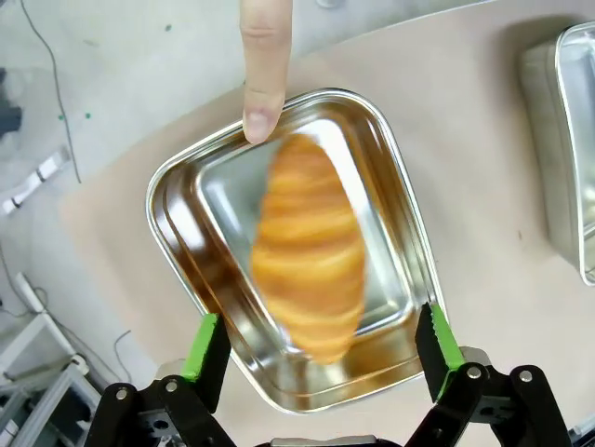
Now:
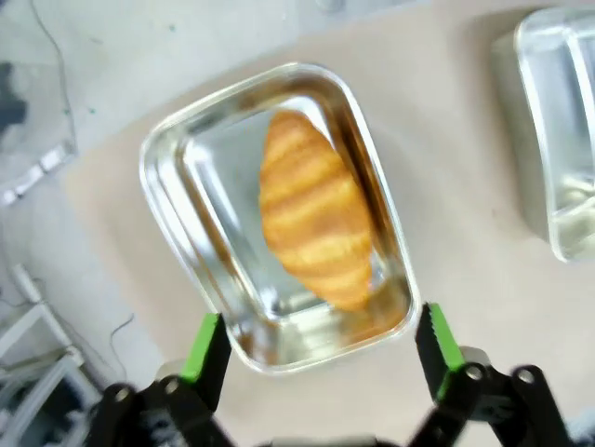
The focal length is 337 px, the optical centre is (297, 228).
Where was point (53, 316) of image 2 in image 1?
[56, 325]
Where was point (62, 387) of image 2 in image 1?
[69, 397]
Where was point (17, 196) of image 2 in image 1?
[15, 205]
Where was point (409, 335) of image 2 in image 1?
hidden
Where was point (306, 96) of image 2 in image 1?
[327, 119]
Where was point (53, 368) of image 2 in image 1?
[59, 377]
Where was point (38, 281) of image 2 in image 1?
[40, 290]
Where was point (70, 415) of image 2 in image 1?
[78, 425]
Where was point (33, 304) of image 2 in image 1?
[36, 313]
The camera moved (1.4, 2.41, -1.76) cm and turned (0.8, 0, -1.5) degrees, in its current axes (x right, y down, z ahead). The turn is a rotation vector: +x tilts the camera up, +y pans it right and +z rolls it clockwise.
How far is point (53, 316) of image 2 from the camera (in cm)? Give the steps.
Match in image 1: (56, 325)
Lens distortion: too large to triangulate
Depth by eye ≈ 129.4 cm
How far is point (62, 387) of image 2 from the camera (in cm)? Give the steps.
Match in image 1: (69, 397)
Lens distortion: too large to triangulate
Depth by eye ≈ 117.5 cm
